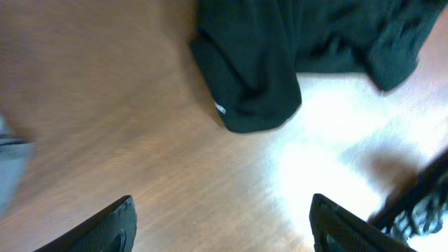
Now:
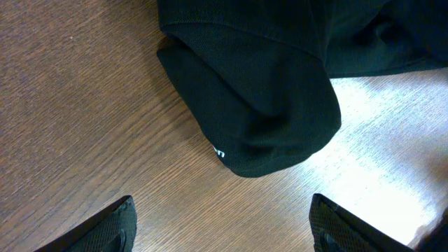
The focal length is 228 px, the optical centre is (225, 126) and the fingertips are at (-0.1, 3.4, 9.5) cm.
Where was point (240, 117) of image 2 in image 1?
[236, 89]
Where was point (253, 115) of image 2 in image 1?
[245, 88]
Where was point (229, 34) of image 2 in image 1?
[235, 34]
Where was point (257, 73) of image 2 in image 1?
[250, 60]
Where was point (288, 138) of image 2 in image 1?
[266, 108]
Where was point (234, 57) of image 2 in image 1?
[237, 48]
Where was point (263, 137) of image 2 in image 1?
[249, 104]
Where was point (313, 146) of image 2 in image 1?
[283, 117]
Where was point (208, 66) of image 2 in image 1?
[221, 53]
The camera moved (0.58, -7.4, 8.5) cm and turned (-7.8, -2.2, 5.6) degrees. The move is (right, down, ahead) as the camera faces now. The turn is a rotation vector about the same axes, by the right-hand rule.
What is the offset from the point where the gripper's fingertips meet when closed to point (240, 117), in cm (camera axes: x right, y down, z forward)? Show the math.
Same point in image 1: (236, 89)
Lens distortion: small
Corrected for the turn = (236, 89) rotated by (7.8, 2.2, -5.6) degrees = (240, 55)
Shift in y = 55 − 117 = -62 px
Pixels from centre = 55 − 126 = -71 px
Depth = (focal length × move down − pixels from centre × move ahead) ÷ shift = (228 × (-7.4) − (-71) × 8.5) ÷ (-62) = (-1687.2 − (-603.5)) ÷ (-62) = -1083.7 ÷ (-62) = 17.5 cm
Right of the camera = (x − centre x) × depth ÷ focal length = (240 − 225) × 17.5 ÷ 228 = 1.2 cm
Down from the camera = (y − centre y) × depth ÷ focal length = (117 − 126) × 17.5 ÷ 228 = -0.7 cm
Offset = (right, down, depth) − fingertips = (1.2, -0.7, 17.5) − (-0.1, 3.4, 9.5) = (1.3, -4.1, 8.0) cm
If I closed now, would that point be between the fingertips? no
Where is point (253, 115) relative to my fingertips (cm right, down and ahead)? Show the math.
Same point in image 1: (245, 88)
Lens distortion: small
Corrected for the turn = (245, 88) rotated by (7.8, 2.2, -5.6) degrees = (249, 53)
Shift in y = 53 − 115 = -62 px
Pixels from centre = 53 − 126 = -73 px
Depth = (focal length × move down − pixels from centre × move ahead) ÷ shift = (228 × (-7.4) − (-73) × 8.5) ÷ (-62) = (-1687.2 − (-620.5)) ÷ (-62) = -1066.7 ÷ (-62) = 17.2 cm
Right of the camera = (x − centre x) × depth ÷ focal length = (253 − 225) × 17.2 ÷ 228 = 2.1 cm
Down from the camera = (y − centre y) × depth ÷ focal length = (115 − 126) × 17.2 ÷ 228 = -0.8 cm
Offset = (right, down, depth) − fingertips = (2.1, -0.8, 17.2) − (-0.1, 3.4, 9.5) = (2.2, -4.2, 7.7) cm
If I closed now, would that point be between the fingertips? no
